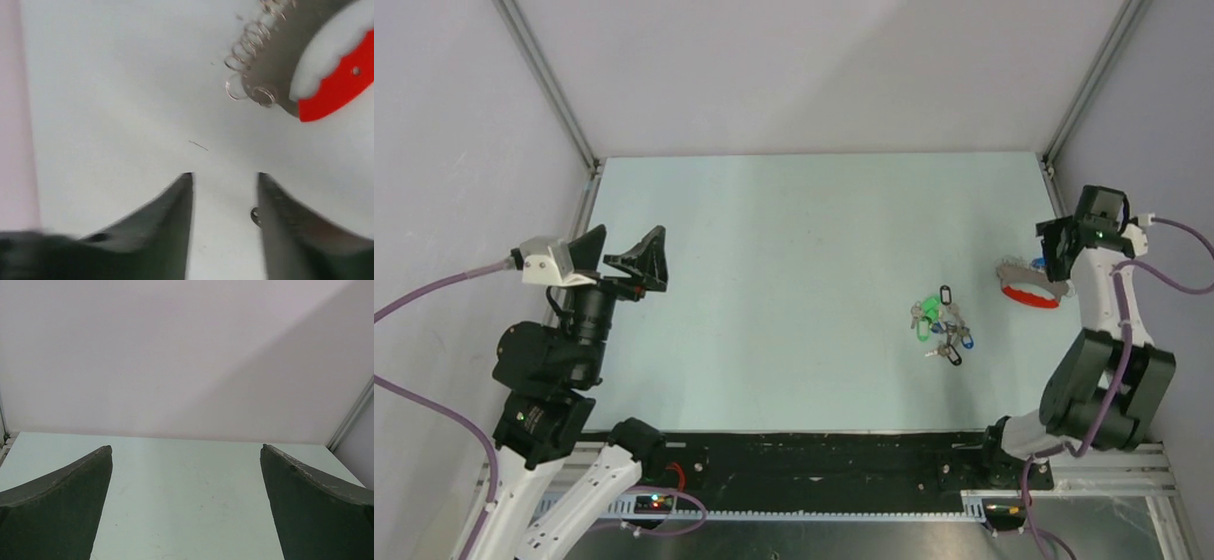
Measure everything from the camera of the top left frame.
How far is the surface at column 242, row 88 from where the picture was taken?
0.280 m
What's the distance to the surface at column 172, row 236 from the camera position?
0.089 m
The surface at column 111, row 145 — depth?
0.426 m
